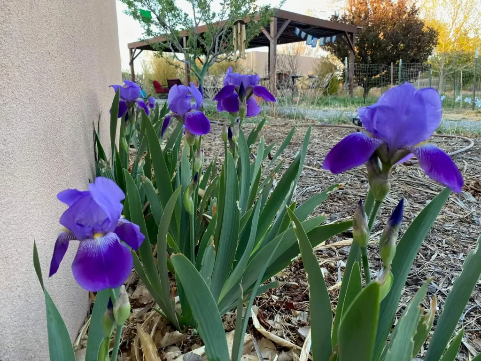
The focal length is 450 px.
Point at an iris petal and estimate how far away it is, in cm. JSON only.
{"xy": [102, 263], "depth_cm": 38.7}
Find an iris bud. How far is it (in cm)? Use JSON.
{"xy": [391, 236], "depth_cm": 39.8}
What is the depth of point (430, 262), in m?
0.541
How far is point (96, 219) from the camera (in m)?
0.391
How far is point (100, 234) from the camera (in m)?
0.393
